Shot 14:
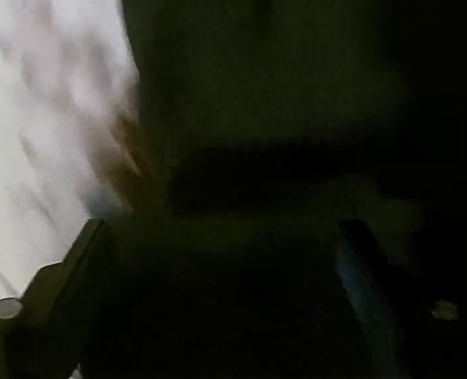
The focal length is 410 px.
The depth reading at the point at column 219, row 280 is 0.211m.
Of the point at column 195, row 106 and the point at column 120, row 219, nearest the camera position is the point at column 195, row 106.
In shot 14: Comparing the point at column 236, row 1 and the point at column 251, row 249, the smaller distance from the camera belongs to the point at column 236, row 1.
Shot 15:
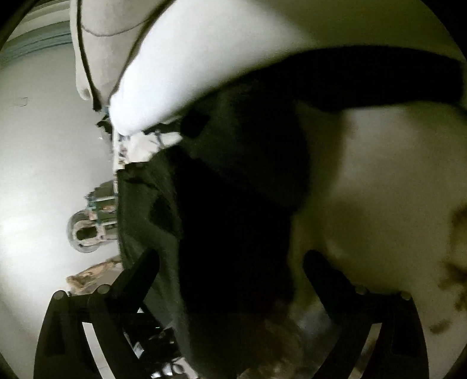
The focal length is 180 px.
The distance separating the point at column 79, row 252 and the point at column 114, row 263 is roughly 0.434m.
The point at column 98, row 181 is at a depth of 1.588m.
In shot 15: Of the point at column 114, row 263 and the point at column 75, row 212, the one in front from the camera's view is the point at column 75, row 212.
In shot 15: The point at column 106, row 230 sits 1.518m from the camera.
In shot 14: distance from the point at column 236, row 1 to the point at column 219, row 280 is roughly 0.137m
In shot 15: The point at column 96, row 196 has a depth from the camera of 1.345m.
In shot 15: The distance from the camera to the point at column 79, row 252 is 1.355m.
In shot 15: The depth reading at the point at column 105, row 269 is 1.506m.
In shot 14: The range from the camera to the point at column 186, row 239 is 0.213m.
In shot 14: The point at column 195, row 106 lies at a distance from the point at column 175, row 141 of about 0.022m.
